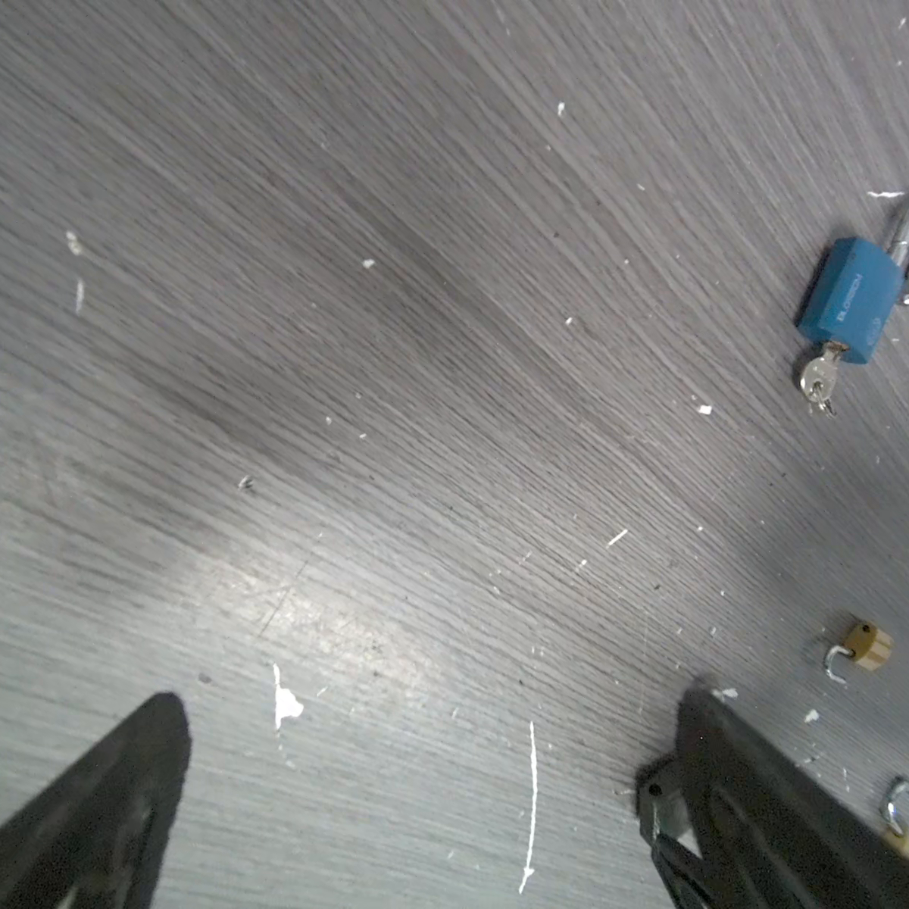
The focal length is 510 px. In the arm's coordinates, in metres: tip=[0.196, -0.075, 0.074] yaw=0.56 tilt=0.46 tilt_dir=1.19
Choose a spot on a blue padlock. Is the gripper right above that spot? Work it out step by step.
Blue padlock: pixel (863, 282)
Where the gripper would land: (338, 567)
Gap right in the image: about 0.201 m
Gap up in the image: about 0.082 m
Image right, in the arm's axes = (cos(yaw), sin(yaw)) = (cos(0.56), sin(0.56)) = (0.847, 0.531)
Image up, in the arm's axes = (-sin(yaw), cos(yaw)) = (-0.531, 0.847)
Move = gap right * image right + gap up * image up = 0.201 * (0.847, 0.531) + 0.082 * (-0.531, 0.847) = (0.127, 0.176) m
New position = tip + move = (0.196, -0.075) + (0.127, 0.176) = (0.323, 0.101) m
Distance to move = sqrt(0.127^2 + 0.176^2) = 0.217 m
Lined up (within 0.02 m)? 0.217 >= 0.02, so no
